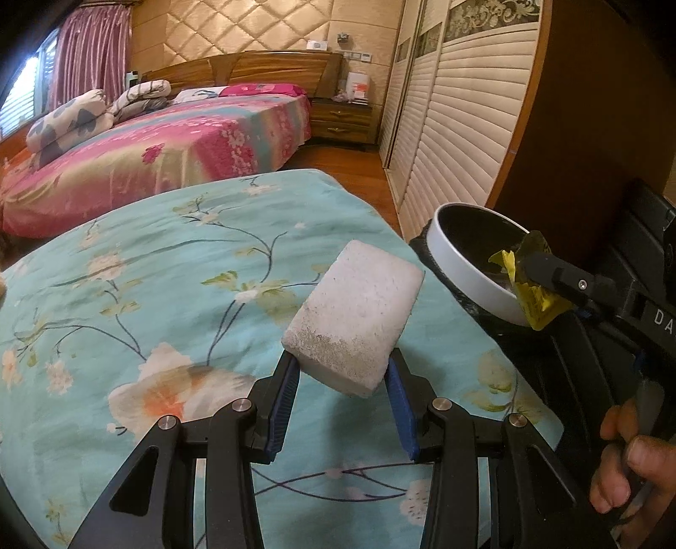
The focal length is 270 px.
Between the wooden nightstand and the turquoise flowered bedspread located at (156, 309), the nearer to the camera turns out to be the turquoise flowered bedspread.
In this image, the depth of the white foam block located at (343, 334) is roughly 4.4 inches.
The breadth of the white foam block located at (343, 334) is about 1.7 inches.
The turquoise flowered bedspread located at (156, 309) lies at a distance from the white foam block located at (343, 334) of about 6.6 inches.
